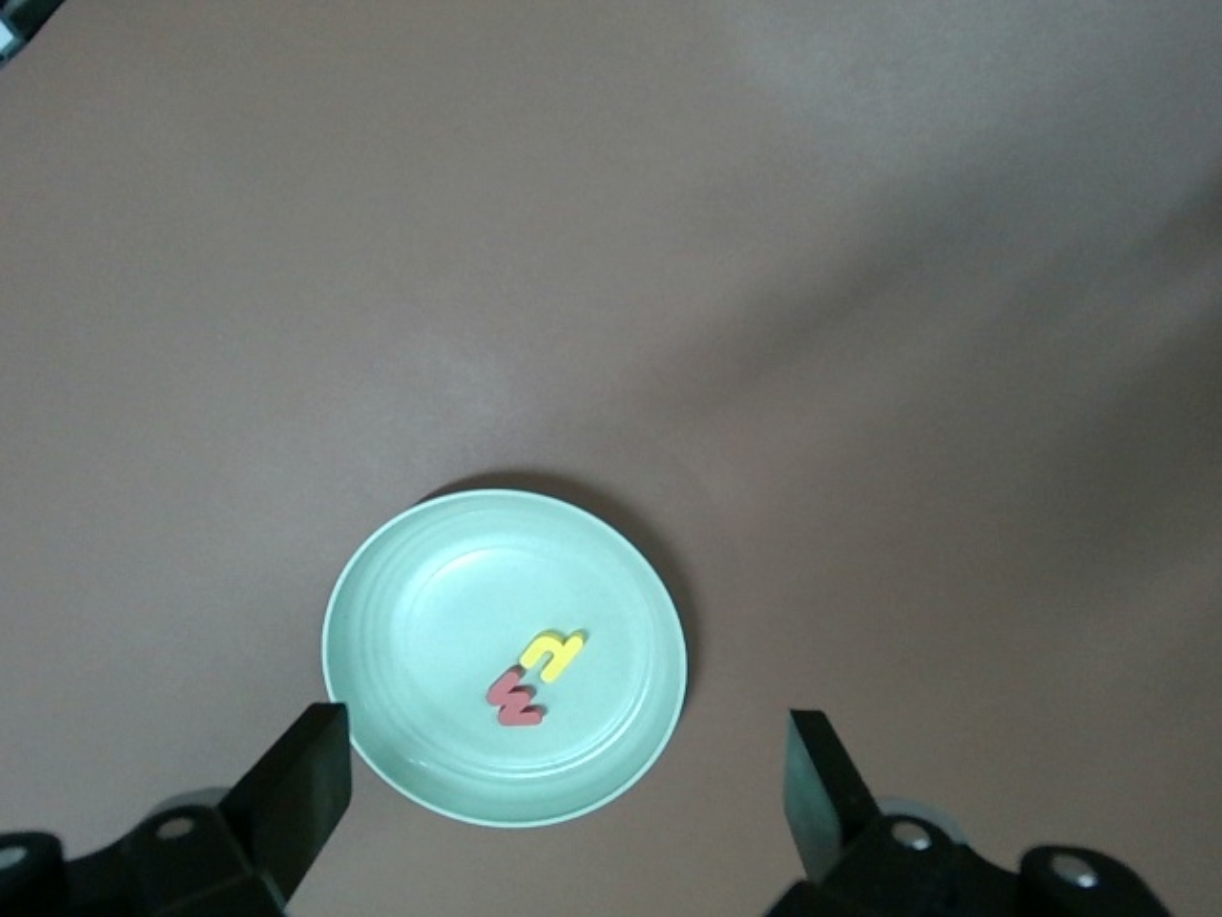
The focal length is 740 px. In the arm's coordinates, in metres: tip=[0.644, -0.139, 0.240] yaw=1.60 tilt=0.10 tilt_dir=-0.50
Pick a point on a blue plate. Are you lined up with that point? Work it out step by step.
Blue plate: at (478, 574)
Going straight down, the gripper lands at: (620, 503)
Error right in the picture ≈ -0.079 m
Error up in the picture ≈ -0.039 m
Picture right, in the arm's axes = (cos(yaw), sin(yaw)) = (cos(1.60), sin(1.60)) = (-0.029, 1.000)
Picture up, in the arm's axes = (-sin(yaw), cos(yaw)) = (-1.000, -0.029)
Move = error right × picture right + error up × picture up = -0.079 × (-0.029, 1.000) + (-0.039) × (-1.000, -0.029) = (0.041, -0.078) m
New position = tip + move = (0.644, -0.139) + (0.041, -0.078) = (0.685, -0.217) m
Length of the move = √(0.041² + (-0.078)²) = 0.088 m
Lined up (within 0.02 m)? 0.088 ≥ 0.02, so no
